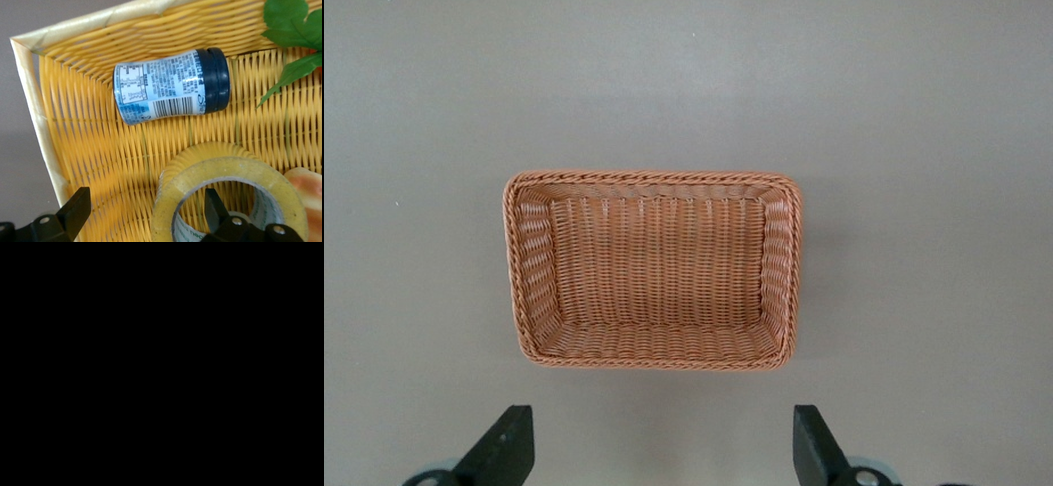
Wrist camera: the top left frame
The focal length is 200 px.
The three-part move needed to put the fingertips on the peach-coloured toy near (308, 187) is 13.1 centimetres right, 0.6 centimetres up and 0.6 centimetres back.
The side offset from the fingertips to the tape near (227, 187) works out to 7.4 centimetres right.
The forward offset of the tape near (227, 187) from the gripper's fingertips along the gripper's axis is 2.3 centimetres.
